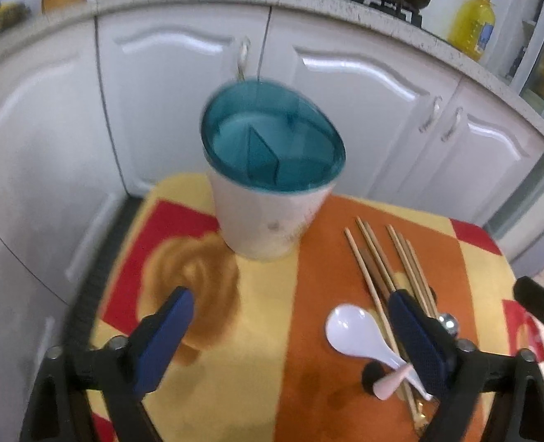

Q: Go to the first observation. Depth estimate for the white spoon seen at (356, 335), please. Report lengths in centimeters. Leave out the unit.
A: 21.9
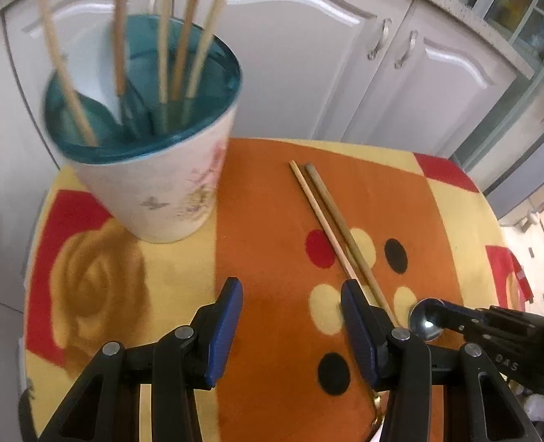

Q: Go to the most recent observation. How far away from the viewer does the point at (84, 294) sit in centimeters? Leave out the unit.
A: 16.1
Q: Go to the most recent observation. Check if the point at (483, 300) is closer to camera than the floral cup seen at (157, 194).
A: no
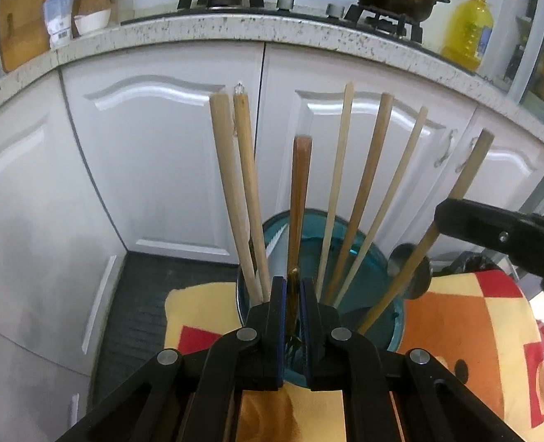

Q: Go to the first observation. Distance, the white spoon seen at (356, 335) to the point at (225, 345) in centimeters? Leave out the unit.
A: 12.4
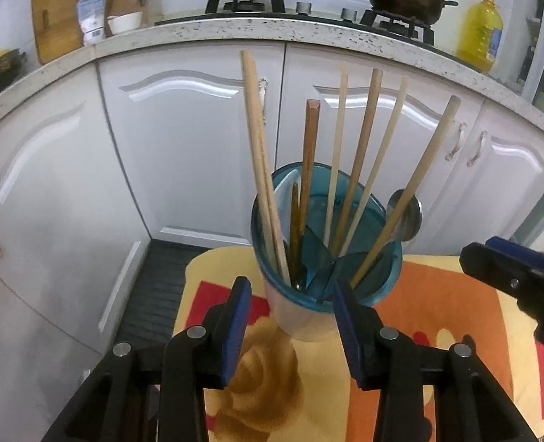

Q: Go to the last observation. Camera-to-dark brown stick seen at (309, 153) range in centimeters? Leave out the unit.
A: 19.3
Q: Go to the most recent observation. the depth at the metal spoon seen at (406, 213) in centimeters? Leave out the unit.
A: 17.4
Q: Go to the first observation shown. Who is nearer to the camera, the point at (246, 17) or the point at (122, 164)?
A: point at (246, 17)
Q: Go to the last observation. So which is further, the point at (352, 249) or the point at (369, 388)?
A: point at (352, 249)
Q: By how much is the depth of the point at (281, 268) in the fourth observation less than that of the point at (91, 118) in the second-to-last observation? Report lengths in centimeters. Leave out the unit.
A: 22.6
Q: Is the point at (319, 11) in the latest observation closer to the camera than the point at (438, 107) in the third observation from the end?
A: no
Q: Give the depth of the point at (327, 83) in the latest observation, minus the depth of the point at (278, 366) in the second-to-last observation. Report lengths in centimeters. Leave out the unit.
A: 36.5
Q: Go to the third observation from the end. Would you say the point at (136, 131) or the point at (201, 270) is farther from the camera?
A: point at (201, 270)
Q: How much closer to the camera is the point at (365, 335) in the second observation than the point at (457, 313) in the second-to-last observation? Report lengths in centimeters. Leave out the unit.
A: 20.2
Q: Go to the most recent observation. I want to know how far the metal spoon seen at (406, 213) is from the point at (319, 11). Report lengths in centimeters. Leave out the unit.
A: 94.9
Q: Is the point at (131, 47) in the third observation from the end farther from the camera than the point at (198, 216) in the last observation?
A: no
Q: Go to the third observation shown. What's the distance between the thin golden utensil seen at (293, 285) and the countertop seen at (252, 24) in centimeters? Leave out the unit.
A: 37.4
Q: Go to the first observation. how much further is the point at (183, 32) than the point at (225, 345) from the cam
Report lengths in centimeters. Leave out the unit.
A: 21.7
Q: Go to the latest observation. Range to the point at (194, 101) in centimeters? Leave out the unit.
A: 49.3
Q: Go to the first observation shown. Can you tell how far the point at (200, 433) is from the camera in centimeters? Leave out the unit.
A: 14.9
